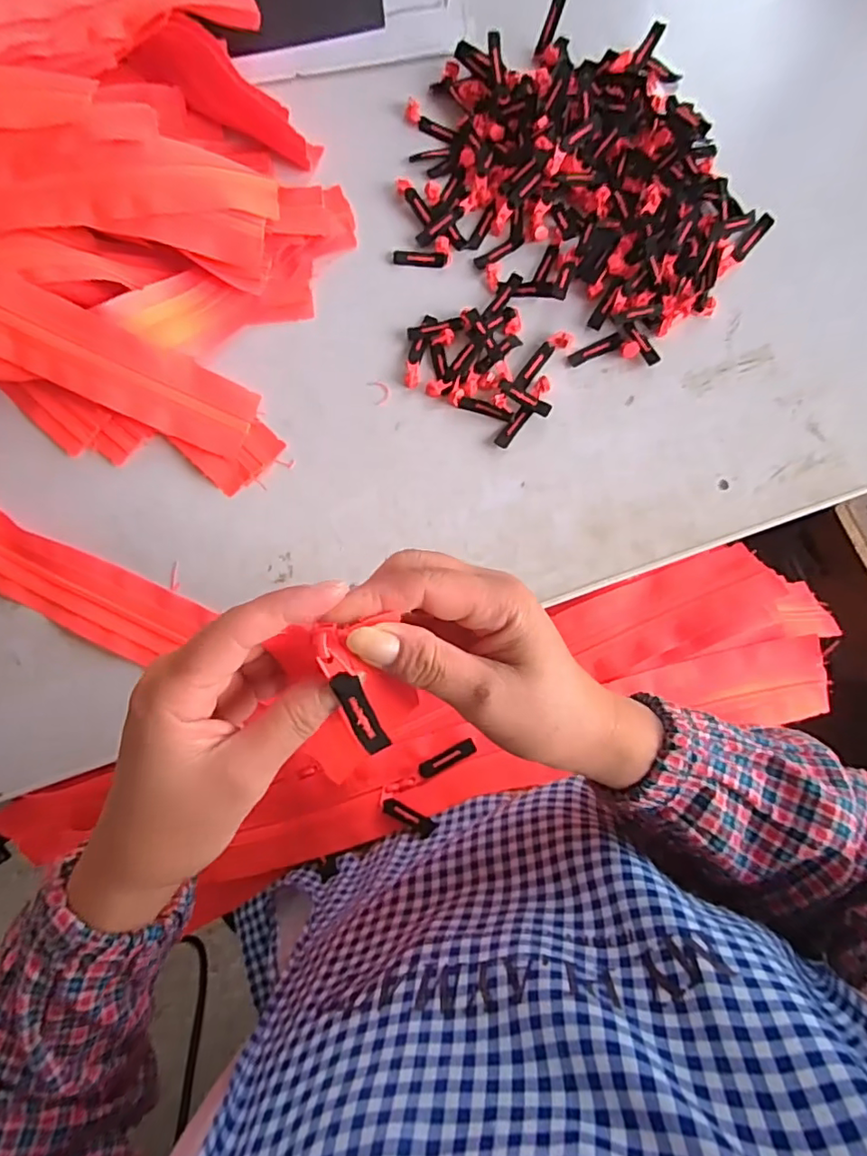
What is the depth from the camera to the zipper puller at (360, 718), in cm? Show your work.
Edge pixels: (339, 672), (379, 752)
Real size parallel to the image plane ≈ 3.7 cm
Size in pixels = √((379 − 339)² + (752 − 672)²) = 89 px
Focal length ≈ 560 px
Depth = focal length × real size ÷ size in pixels = 560 × 3.7 ÷ 89 = 23.3 cm
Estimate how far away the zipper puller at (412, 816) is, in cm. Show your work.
Edge pixels: (382, 803), (434, 830)
Real size parallel to the image plane ≈ 4.3 cm
Size in pixels = √((434 − 382)² + (830 − 803)²) = 59 px
Depth = focal length × real size ÷ size in pixels = 560 × 4.3 ÷ 59 = 40.8 cm
